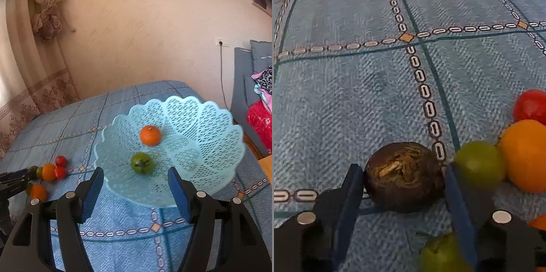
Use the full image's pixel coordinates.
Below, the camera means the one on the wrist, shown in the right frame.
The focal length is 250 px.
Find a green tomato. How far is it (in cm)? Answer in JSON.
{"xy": [443, 263], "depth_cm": 8.8}
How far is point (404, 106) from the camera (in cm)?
16.9
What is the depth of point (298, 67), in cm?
19.2
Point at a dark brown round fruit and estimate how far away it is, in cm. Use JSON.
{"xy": [403, 177], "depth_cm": 11.3}
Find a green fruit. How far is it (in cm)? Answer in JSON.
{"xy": [480, 165], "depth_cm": 11.6}
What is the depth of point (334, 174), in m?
0.14
